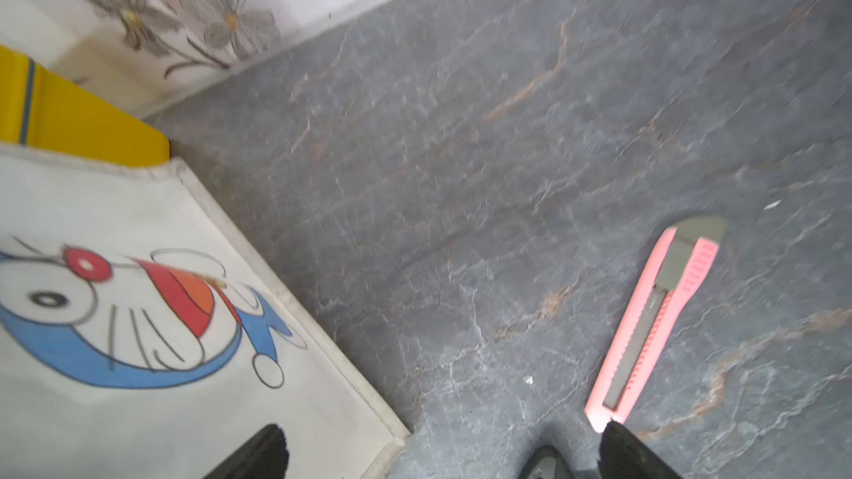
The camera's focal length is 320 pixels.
- How far am I from the pink knife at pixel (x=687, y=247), measured at the fingertips?
- 22.1 cm
